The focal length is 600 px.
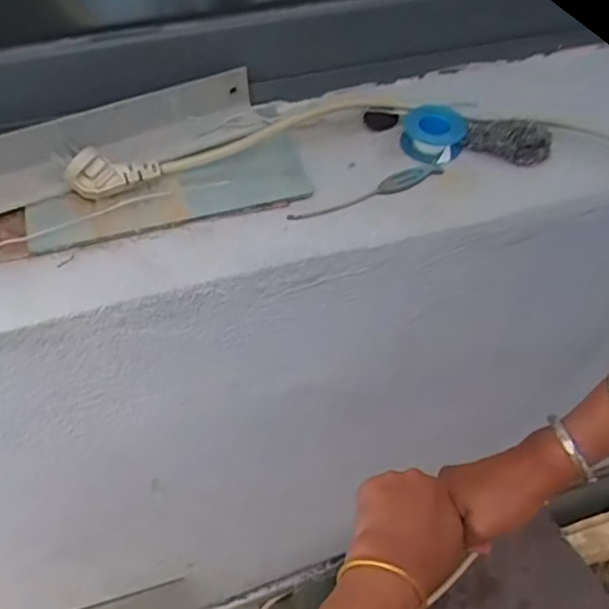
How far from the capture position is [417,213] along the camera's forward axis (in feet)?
1.555

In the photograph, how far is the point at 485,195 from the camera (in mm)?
481

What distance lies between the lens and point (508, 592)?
795 millimetres

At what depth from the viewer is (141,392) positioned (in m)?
0.505

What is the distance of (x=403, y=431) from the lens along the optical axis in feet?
2.108

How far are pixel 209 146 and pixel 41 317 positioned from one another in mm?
195

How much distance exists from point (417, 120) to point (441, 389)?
0.267 metres

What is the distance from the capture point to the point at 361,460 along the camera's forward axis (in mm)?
672

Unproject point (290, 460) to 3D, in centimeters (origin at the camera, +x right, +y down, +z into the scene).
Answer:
(-1.5, 16.9, 64.9)

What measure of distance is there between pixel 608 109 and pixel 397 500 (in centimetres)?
51.9

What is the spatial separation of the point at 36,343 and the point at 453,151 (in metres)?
0.357

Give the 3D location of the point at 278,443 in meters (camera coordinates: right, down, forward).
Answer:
(-0.027, 0.145, 0.624)

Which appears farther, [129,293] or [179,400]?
[179,400]

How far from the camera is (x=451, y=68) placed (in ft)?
1.818

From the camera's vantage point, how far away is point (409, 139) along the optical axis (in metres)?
0.502

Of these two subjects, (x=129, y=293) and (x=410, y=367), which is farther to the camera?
(x=410, y=367)

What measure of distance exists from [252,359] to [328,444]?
17.2cm

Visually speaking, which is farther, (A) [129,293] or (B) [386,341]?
(B) [386,341]

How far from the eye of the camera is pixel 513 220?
477mm

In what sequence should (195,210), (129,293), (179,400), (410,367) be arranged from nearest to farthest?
1. (129,293)
2. (195,210)
3. (179,400)
4. (410,367)

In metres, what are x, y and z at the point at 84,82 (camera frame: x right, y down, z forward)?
(-0.189, -0.190, 0.512)

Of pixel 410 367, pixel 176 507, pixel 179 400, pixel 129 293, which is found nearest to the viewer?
pixel 129 293

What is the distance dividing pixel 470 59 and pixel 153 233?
33.0 centimetres
